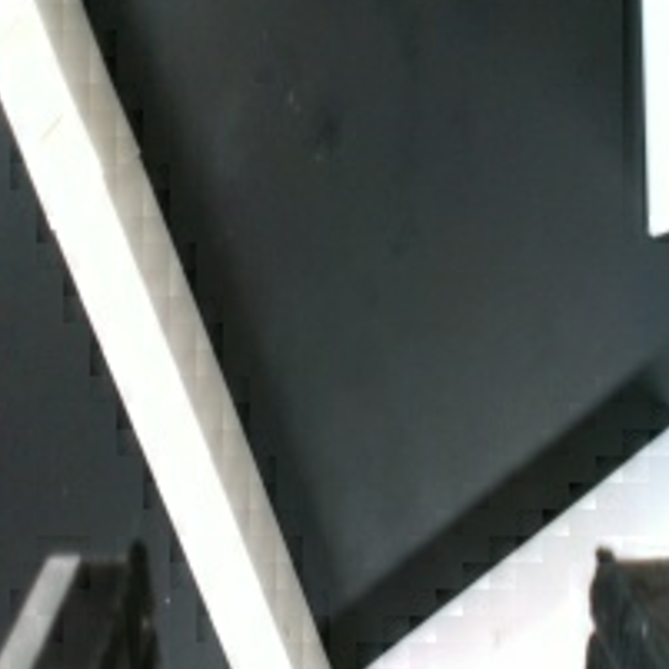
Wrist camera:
> The point at [497, 544] or the case at pixel [164, 334], which one's closer?
[1] the point at [497, 544]
[2] the case at pixel [164, 334]
2
> Give me the direct distance from the point at [527, 168] to the case at pixel [164, 334].
[1] 7.5 centimetres
[2] 24.2 centimetres
[3] 13.5 centimetres
[4] 4.2 centimetres
3
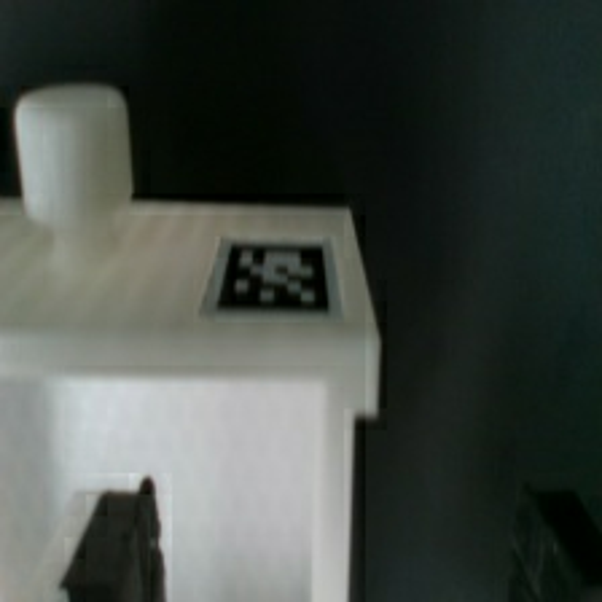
> The knobbed tray at pixel [189, 404] or the point at [63, 162], which one's closer?
[1] the knobbed tray at pixel [189, 404]
[2] the point at [63, 162]
2
> Give me the direct distance from the point at [396, 417] to the dark table at pixel [485, 243].
[1] 5.5 centimetres
[2] 3.7 centimetres
2
